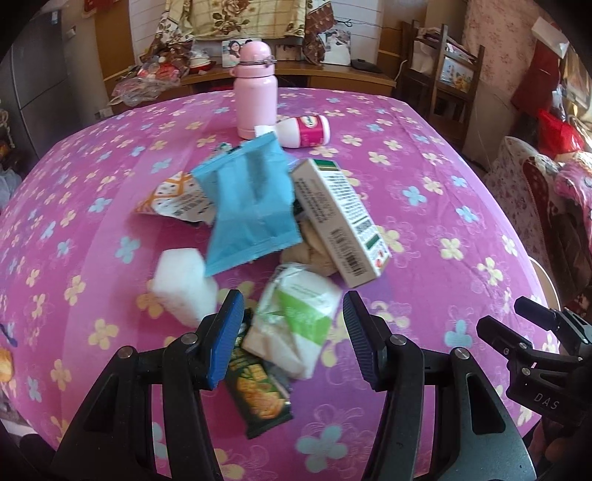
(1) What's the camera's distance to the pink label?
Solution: 30.1 centimetres
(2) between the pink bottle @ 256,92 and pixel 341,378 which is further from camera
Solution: the pink bottle @ 256,92
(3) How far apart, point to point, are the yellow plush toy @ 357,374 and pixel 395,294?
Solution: no yellow plush toy visible
